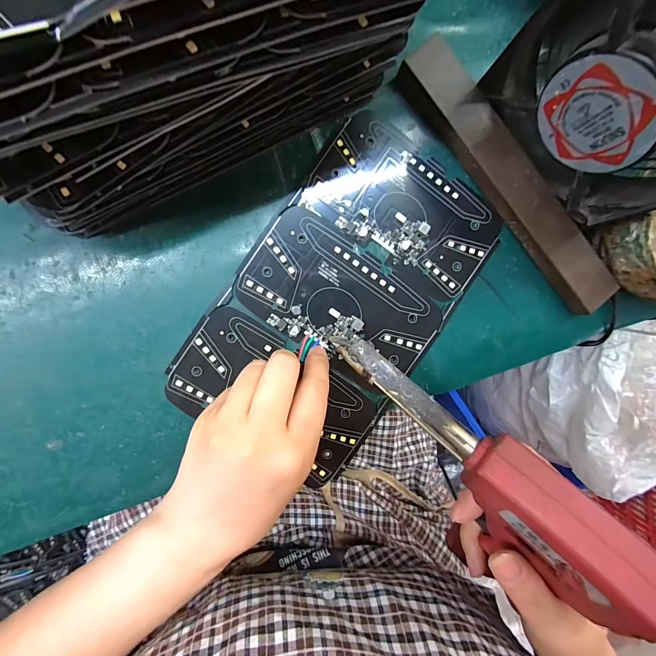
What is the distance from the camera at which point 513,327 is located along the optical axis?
239 millimetres

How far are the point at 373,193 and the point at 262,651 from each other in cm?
25.9

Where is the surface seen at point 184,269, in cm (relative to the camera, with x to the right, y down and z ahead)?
(-9.4, -3.9, 21.4)

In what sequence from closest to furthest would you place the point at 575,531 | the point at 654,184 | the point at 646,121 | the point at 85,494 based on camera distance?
the point at 575,531, the point at 646,121, the point at 654,184, the point at 85,494

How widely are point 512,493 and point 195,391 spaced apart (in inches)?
7.34

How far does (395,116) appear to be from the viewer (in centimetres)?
22.2

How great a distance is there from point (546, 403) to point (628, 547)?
1.808 feet

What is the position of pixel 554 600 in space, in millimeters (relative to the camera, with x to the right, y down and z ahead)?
(111, 133, 160)

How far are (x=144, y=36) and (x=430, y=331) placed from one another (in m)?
0.204

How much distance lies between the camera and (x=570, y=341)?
247mm

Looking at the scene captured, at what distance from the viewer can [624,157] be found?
172 mm

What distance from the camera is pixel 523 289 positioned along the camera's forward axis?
237 mm

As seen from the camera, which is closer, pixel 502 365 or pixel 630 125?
pixel 630 125

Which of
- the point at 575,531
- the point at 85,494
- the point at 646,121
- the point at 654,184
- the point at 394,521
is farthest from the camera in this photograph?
the point at 394,521

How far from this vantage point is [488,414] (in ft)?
2.630

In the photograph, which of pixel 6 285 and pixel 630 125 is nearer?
pixel 630 125

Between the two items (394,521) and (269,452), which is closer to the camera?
(269,452)

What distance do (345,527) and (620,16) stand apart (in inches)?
13.99

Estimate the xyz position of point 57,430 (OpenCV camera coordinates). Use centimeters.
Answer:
(-17.4, 6.6, 21.1)

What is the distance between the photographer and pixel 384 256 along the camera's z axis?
225mm

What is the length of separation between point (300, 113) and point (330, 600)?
11.28 inches

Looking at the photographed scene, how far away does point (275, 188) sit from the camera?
0.215 m

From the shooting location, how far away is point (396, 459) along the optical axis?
34.1 cm
